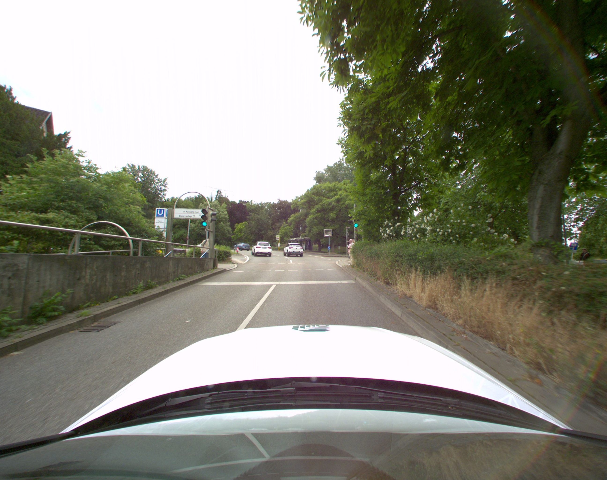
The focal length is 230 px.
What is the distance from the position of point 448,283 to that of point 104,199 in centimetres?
1124

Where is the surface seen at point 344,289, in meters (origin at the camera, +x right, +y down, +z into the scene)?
(1.12, 1.55, 6.98)

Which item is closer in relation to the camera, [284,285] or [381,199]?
[284,285]

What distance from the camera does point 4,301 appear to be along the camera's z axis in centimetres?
347

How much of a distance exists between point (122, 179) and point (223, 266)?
6.30m

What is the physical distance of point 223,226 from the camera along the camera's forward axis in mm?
63981

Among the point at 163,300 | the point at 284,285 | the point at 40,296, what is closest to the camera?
the point at 40,296

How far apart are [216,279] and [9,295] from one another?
5.71 meters

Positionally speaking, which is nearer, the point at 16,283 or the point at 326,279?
the point at 16,283

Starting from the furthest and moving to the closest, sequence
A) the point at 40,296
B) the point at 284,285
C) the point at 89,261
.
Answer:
1. the point at 284,285
2. the point at 89,261
3. the point at 40,296

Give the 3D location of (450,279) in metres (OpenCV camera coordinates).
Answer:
(2.63, 0.73, 4.20)

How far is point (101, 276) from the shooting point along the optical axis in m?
5.13

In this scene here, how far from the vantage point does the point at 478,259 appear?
11.9ft

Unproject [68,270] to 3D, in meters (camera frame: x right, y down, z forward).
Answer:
(-4.64, 0.61, 4.39)

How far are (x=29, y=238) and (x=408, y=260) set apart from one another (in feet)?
31.9

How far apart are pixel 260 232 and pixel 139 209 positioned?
49.0m

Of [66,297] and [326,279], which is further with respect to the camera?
[326,279]

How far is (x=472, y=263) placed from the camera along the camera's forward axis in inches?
146

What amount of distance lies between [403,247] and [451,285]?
2573 mm

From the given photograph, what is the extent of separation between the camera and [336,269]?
471 inches

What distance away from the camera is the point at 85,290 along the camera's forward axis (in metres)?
4.74

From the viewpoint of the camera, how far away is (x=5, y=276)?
11.5 feet

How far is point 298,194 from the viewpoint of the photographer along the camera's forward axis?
3583 cm
